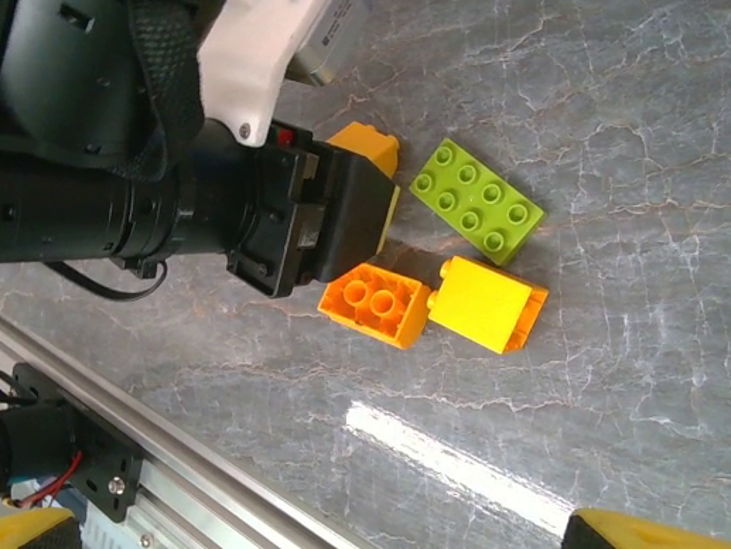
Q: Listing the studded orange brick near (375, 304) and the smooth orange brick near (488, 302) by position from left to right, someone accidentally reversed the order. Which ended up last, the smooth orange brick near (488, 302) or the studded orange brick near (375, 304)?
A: The studded orange brick
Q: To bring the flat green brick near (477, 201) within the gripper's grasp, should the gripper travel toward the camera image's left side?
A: No
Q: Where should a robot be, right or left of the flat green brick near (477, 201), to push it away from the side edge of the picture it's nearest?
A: Right
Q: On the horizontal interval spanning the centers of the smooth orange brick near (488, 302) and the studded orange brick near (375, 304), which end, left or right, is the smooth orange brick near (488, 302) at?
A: Right
